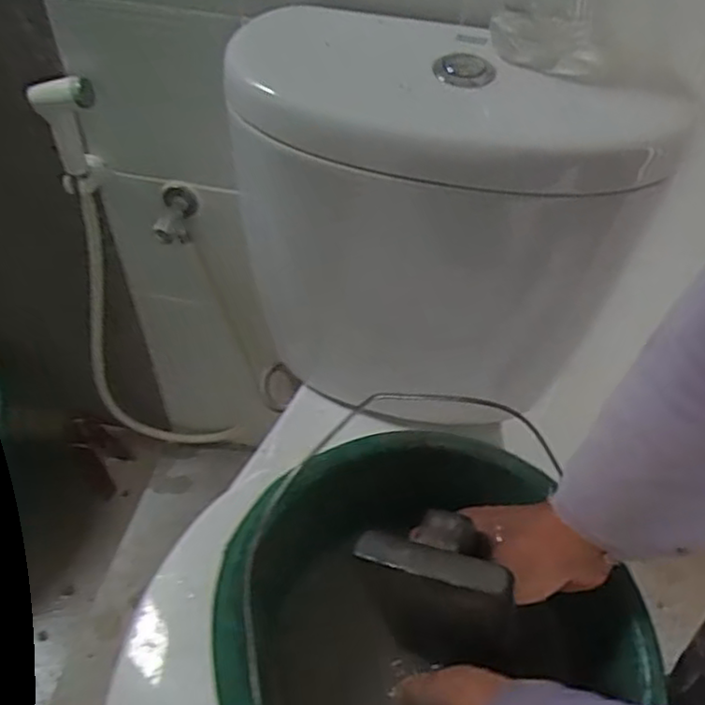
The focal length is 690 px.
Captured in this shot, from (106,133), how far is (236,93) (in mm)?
264

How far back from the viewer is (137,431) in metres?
1.09

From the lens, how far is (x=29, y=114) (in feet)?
2.24

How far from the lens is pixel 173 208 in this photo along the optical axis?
2.451ft

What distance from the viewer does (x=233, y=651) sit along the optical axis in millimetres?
392

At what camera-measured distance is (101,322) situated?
3.048ft

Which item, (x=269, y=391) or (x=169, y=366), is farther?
(x=169, y=366)

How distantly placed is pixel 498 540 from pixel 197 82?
1.656 ft

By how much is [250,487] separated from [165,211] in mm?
319

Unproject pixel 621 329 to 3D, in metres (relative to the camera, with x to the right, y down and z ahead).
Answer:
(0.272, -0.023, 0.693)

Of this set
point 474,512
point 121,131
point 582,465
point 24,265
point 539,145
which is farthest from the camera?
point 24,265

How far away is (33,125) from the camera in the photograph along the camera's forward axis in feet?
2.27

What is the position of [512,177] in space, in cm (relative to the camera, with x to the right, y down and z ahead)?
(11.8, -12.9, 50.5)

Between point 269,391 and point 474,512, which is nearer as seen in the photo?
point 474,512

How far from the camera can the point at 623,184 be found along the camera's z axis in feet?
1.66

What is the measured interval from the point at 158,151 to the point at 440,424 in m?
0.42

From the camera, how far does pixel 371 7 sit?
545mm

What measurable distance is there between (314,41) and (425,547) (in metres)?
0.40

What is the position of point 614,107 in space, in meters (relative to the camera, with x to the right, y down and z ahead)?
(0.194, -0.181, 0.507)

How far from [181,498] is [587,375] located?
0.65 meters

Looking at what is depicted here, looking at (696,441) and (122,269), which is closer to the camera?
(696,441)

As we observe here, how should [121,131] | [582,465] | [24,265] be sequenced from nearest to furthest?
1. [582,465]
2. [121,131]
3. [24,265]

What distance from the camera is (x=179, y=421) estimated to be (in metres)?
1.08
